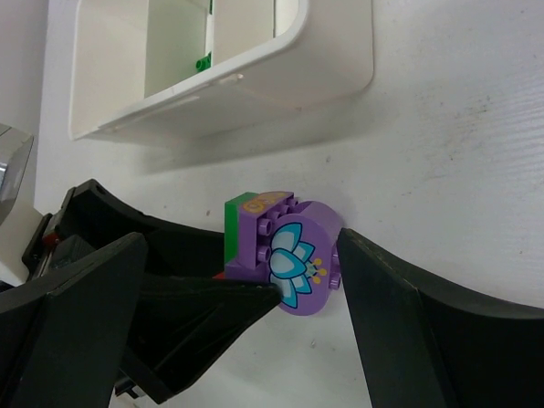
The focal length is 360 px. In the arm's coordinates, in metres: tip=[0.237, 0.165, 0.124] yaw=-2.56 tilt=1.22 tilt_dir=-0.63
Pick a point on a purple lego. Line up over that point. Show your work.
Purple lego: pixel (287, 238)
Spot straight below the gripper: (363, 244)
Error right in the image ≈ -0.026 m
Error up in the image ≈ 0.004 m
Image right, in the arm's axes = (cos(yaw), sin(yaw)) = (cos(-2.56), sin(-2.56)) = (-0.836, -0.549)
Image up, in the arm's axes = (-sin(yaw), cos(yaw)) = (0.549, -0.836)
Move = error right * image right + error up * image up = -0.026 * (-0.836, -0.549) + 0.004 * (0.549, -0.836) = (0.024, 0.011) m
New position = tip + move = (0.237, 0.165) + (0.024, 0.011) = (0.261, 0.176) m
Length of the move = sqrt(0.024^2 + 0.011^2) = 0.026 m
Already lined up (within 0.02 m)? 0.026 >= 0.02, so no
